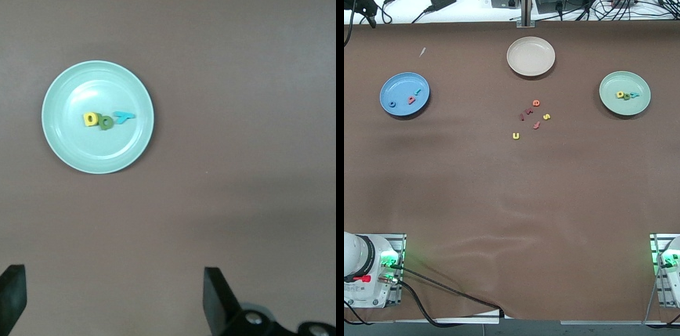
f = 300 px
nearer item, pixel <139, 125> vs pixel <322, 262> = pixel <139, 125>
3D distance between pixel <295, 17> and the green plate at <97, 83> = 37 cm
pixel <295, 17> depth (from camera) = 55 cm
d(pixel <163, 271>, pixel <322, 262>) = 32 cm
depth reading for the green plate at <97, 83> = 54 cm
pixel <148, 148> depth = 57 cm
